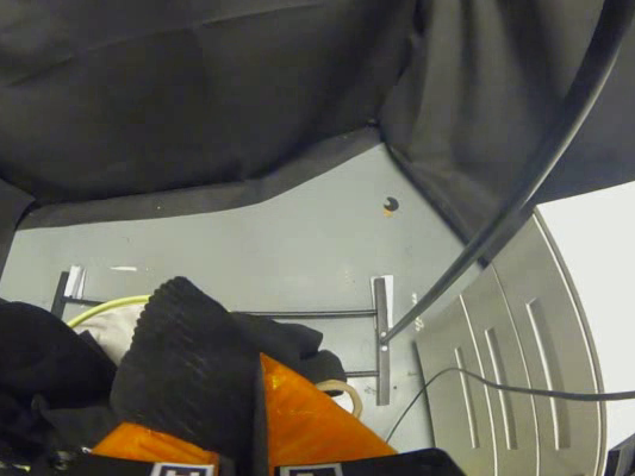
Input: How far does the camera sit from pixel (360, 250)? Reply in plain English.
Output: Pixel (360, 250) appears at a camera distance of 38.4 inches.
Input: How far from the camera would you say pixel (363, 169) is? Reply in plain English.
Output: Looking through the camera, pixel (363, 169) is about 42.8 inches away.
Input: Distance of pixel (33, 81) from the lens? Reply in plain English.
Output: The z-distance from the camera to pixel (33, 81) is 23.8 inches.
